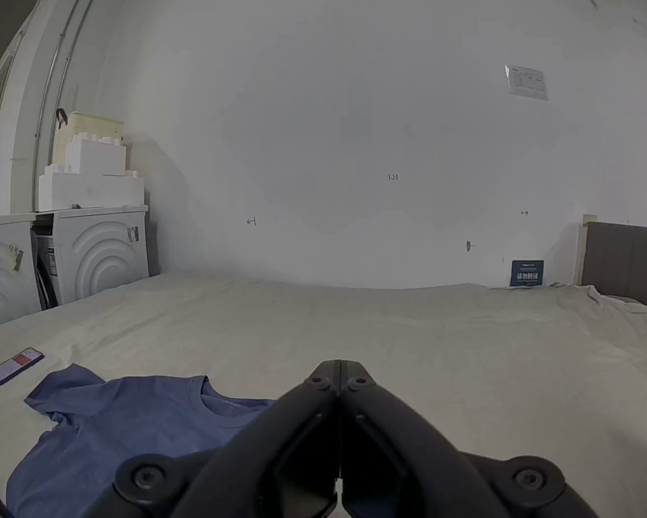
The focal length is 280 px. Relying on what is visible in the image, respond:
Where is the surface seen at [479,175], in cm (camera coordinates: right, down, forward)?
(66.4, -35.4, 102.3)

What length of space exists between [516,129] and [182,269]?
1809 mm

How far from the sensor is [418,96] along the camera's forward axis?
1012 millimetres

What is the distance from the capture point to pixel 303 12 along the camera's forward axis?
3.341 ft

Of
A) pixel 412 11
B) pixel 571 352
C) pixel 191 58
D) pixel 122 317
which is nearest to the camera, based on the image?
pixel 571 352

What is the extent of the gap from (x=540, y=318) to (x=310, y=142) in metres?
1.108

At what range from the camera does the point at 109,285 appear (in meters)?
1.036

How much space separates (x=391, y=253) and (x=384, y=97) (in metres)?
0.683

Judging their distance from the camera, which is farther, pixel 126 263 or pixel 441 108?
pixel 126 263

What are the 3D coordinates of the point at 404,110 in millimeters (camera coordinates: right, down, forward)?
(339, -632, 1038)

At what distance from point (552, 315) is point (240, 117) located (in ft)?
4.927

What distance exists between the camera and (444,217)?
1.085 m

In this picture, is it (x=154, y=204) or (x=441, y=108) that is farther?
(x=154, y=204)

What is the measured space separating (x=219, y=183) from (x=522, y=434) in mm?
1417

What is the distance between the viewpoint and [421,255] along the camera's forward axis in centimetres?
113.1

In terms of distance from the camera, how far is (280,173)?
3.923 feet

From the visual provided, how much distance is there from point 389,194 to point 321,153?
342mm

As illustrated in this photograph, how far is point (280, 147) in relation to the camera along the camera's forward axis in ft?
3.851

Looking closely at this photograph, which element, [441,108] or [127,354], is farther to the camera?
[441,108]

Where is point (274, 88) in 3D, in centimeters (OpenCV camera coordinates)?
(-24.2, -79.2, 112.8)

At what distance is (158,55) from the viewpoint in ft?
4.012

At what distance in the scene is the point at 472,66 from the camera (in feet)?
3.042

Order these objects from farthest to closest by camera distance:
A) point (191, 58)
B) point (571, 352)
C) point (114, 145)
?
point (191, 58)
point (114, 145)
point (571, 352)
